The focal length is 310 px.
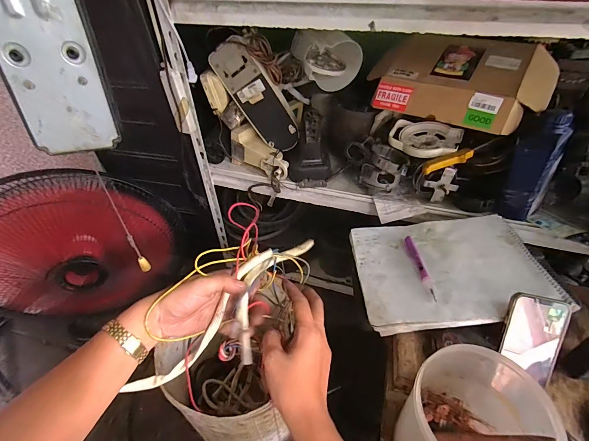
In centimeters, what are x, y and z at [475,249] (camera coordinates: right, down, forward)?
(33.9, 5.5, 57.5)

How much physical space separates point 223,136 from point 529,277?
2.293ft

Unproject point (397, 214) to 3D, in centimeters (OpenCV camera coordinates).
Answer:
(22.9, -1.3, 68.4)

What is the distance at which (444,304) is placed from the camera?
1.609 feet

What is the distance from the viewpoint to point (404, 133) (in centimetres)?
71.3

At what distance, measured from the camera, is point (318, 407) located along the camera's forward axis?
11.54 inches

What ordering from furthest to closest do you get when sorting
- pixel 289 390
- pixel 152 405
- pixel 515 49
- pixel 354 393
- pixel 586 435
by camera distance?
pixel 354 393
pixel 152 405
pixel 515 49
pixel 586 435
pixel 289 390

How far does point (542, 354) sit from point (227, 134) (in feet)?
2.47

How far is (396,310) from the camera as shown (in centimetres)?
49.4

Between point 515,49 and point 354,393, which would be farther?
point 354,393

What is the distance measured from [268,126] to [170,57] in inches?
9.70

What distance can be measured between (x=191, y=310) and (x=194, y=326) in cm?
3.8

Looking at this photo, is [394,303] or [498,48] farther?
[498,48]

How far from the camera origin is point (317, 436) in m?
0.27

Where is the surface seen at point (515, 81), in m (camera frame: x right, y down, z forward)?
(0.423, -0.265, 0.586)

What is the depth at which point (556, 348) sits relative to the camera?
1.479 feet

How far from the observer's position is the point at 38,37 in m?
0.28

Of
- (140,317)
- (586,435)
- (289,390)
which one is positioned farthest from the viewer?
(586,435)

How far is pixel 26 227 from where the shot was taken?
2.016 feet

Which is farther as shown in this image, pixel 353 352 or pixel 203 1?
pixel 353 352

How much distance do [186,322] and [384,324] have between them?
0.975ft

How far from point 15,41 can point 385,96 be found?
61.3 centimetres

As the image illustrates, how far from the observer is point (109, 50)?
0.56 meters
